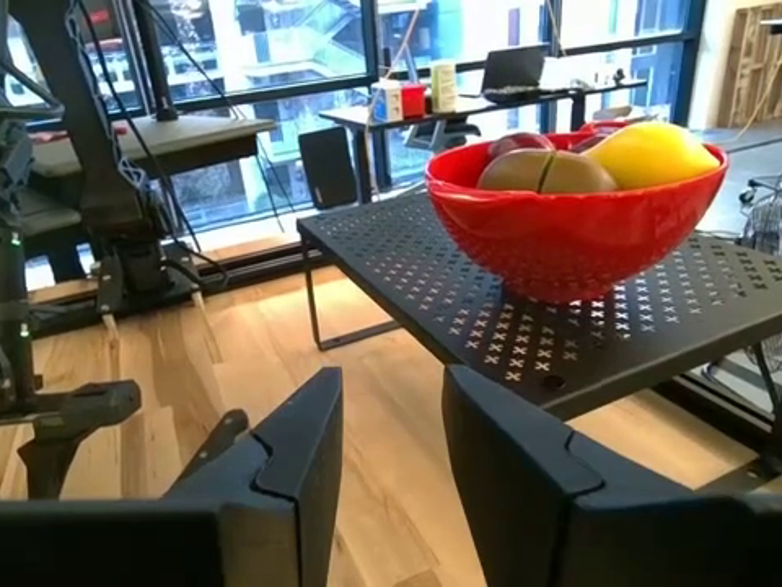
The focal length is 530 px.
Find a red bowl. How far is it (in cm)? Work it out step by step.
Location: (562, 243)
Edges: (441, 222), (696, 224)
Span in pixels = sqrt((696 - 441)^2 + (224 - 222)^2) = 255 px
True span: about 11.9 cm
Distance = focal length * true span / span in pixels = 530 * 11.9 / 255 = 24.7 cm
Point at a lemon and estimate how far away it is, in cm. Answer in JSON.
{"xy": [654, 155], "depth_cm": 24.7}
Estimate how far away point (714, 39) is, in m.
4.23
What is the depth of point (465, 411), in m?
0.09
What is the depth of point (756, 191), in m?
3.11
